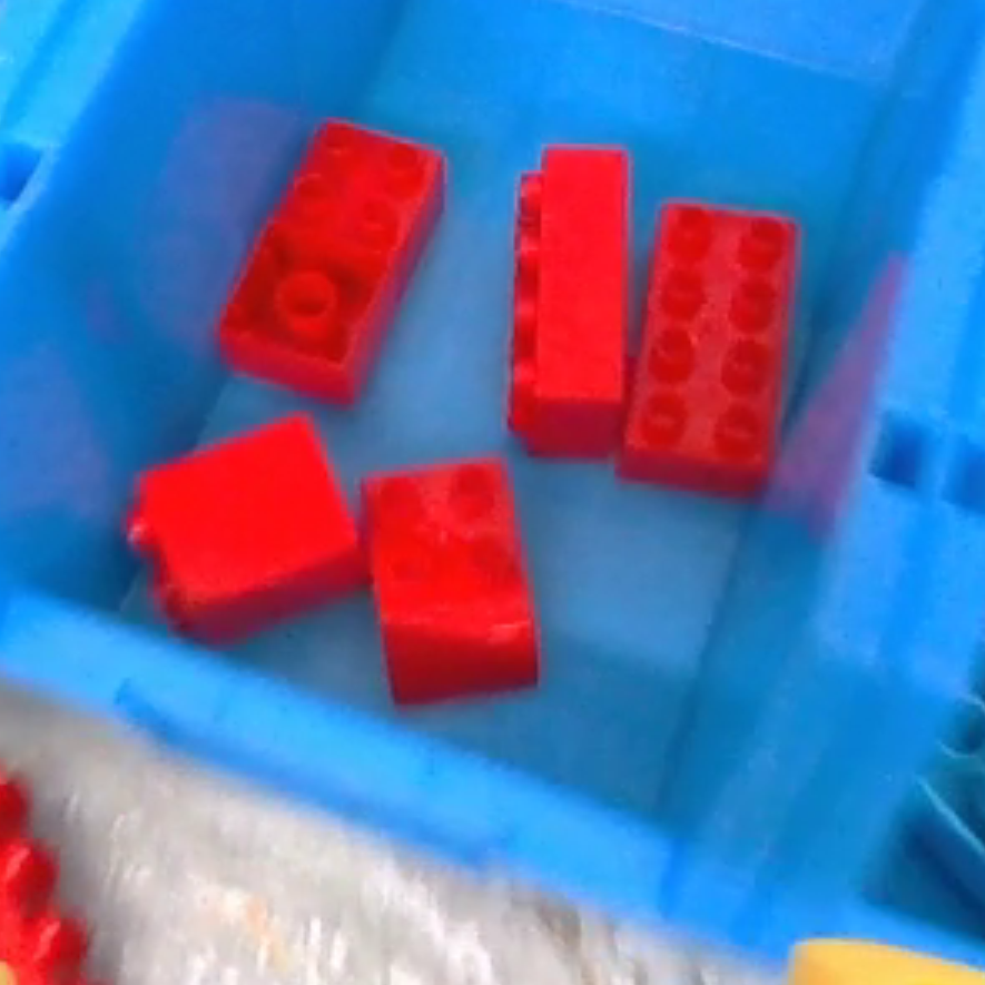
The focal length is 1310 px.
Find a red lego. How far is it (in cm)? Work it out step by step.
Pixel: (308, 308)
Endpoints: (278, 381), (388, 137)
Apparent span = √((388 − 278)² + (381 − 137)²) = 268 px
Real span ≈ 6.6 cm
Distance from the camera = focal length × real span / apparent span = 1310 × 6.6 / 268 = 32.3 cm
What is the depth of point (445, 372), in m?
0.310
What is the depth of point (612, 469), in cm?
30.0
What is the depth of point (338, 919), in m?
0.271
